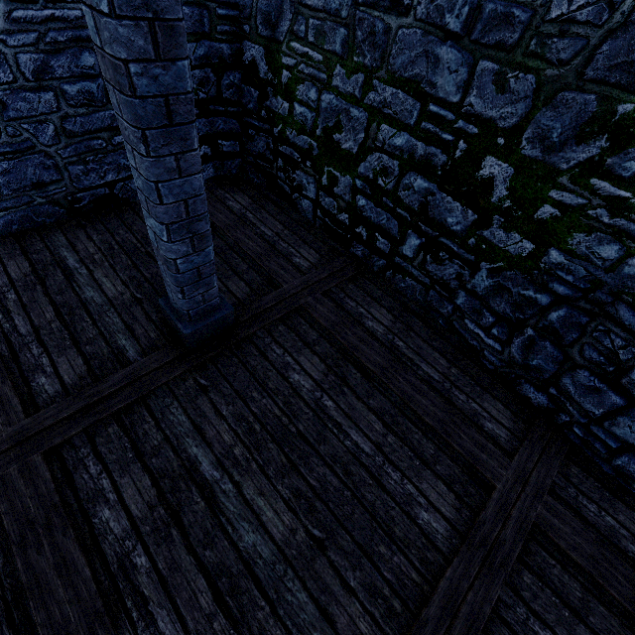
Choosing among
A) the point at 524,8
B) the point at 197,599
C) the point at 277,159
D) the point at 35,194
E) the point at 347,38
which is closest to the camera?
the point at 197,599

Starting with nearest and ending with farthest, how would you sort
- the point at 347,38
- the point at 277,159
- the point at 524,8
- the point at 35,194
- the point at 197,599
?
the point at 197,599 → the point at 524,8 → the point at 347,38 → the point at 35,194 → the point at 277,159

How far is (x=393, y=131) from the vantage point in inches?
133

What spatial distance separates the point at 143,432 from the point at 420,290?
338 cm

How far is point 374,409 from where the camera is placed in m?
3.15

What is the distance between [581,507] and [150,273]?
5016 mm

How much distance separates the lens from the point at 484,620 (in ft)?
7.25

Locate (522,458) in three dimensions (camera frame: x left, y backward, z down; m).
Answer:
(-1.94, -3.01, 1.34)

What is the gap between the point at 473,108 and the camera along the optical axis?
2748mm

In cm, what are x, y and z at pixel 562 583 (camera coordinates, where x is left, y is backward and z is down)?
(-188, -244, 205)

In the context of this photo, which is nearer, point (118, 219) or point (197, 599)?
point (197, 599)

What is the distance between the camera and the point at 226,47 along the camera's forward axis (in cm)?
415

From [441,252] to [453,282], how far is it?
0.38 metres

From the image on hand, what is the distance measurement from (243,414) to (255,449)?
344mm

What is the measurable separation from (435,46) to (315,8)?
1546 mm

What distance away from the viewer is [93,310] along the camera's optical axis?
3.39m

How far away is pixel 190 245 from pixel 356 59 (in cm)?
268

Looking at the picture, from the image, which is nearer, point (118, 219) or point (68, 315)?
point (68, 315)

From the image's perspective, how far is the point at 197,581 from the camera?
7.04ft

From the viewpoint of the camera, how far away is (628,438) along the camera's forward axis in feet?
9.11

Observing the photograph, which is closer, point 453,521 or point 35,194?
point 453,521

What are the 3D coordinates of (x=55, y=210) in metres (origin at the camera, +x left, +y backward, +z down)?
(3.38, -4.09, -1.38)

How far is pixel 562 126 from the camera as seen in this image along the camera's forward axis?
7.84 feet
